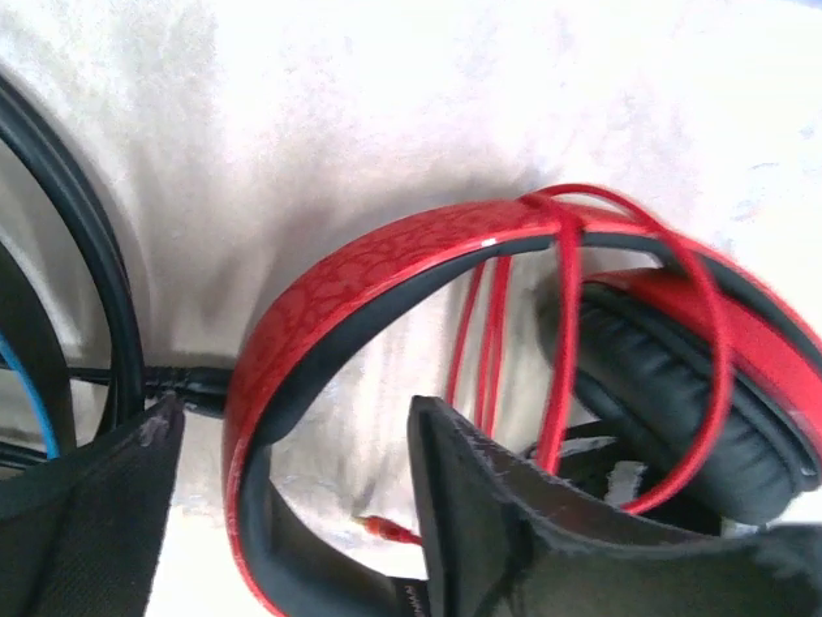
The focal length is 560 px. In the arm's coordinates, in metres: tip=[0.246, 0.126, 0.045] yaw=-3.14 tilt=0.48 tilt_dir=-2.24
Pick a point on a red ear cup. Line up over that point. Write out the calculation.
Red ear cup: at (644, 364)
Spot straight below the gripper: (276, 343)
Offset right in the picture ≈ 0.092 m
Offset up in the picture ≈ 0.008 m (as if seen from straight overhead; perspective puts the point's pixel below the landing spot)
Picture right, in the arm's axes = (cos(yaw), sin(yaw)) = (cos(-3.14), sin(-3.14)) = (-1.000, -0.002)
Picture up, in the arm's axes = (-sin(yaw), cos(yaw)) = (0.002, -1.000)
Move = offset right × picture right + offset up × picture up = 0.092 × (-1.000, -0.002) + 0.008 × (0.002, -1.000) = (-0.092, -0.008) m
New position = tip + move = (0.246, 0.126) + (-0.092, -0.008) = (0.154, 0.118) m
Distance to move = √((-0.092)² + (-0.008)²) = 0.092 m
Lined up before moving (within 0.02 m)? 0.092 ≥ 0.02, so no
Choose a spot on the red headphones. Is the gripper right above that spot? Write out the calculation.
Red headphones: at (663, 328)
Spot straight below the gripper: (276, 343)
Offset right in the picture ≈ 0.098 m
Offset up in the picture ≈ 0.017 m
Picture right, in the arm's axes = (cos(yaw), sin(yaw)) = (cos(-3.14), sin(-3.14)) = (-1.000, -0.002)
Picture up, in the arm's axes = (-sin(yaw), cos(yaw)) = (0.002, -1.000)
Move = offset right × picture right + offset up × picture up = 0.098 × (-1.000, -0.002) + 0.017 × (0.002, -1.000) = (-0.098, -0.017) m
New position = tip + move = (0.246, 0.126) + (-0.098, -0.017) = (0.148, 0.109) m
Distance to move = √((-0.098)² + (-0.017)²) = 0.099 m
Lined up (within 0.02 m)? 0.099 ≥ 0.02, so no
